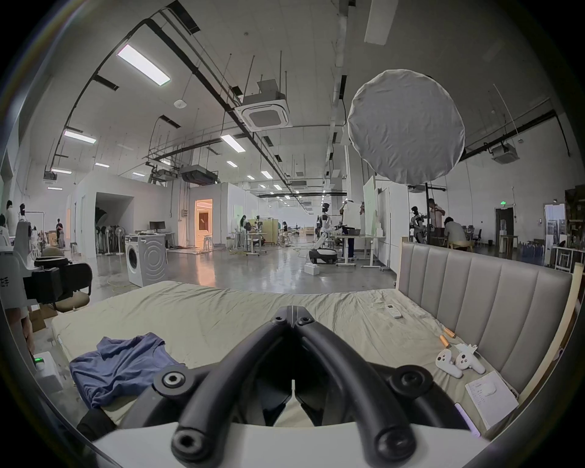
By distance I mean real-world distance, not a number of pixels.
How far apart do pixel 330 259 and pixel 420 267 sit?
11.338ft

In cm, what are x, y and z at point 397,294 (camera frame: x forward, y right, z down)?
(97.7, 70.4, 40.7)

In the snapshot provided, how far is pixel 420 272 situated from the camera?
79.7cm

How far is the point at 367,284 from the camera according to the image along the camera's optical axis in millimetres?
2564

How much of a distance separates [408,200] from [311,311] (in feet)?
7.79

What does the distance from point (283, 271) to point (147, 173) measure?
7.54 meters

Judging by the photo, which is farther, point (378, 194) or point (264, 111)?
point (378, 194)

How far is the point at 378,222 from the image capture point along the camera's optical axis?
372.6 centimetres

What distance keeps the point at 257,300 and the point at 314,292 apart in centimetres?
151.2

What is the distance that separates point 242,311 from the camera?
2.862 ft

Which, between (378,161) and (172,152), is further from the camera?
(172,152)

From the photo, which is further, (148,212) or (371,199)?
(148,212)

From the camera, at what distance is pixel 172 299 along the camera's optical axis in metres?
0.91

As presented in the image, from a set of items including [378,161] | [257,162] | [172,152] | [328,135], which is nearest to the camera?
[378,161]

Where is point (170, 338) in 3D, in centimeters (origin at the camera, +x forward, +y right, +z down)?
(52.4, -52.1, 44.2)

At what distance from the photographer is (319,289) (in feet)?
8.25

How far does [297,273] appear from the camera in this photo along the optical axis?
11.546 feet

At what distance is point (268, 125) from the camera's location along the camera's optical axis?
341.0 cm

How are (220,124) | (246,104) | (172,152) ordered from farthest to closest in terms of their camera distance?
1. (220,124)
2. (172,152)
3. (246,104)

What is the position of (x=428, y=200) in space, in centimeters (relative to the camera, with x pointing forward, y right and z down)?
(120.1, 119.3, -30.0)

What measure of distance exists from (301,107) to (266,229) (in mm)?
5184

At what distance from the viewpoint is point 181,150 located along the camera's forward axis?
4.71 meters

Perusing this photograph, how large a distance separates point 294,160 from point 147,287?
27.938ft
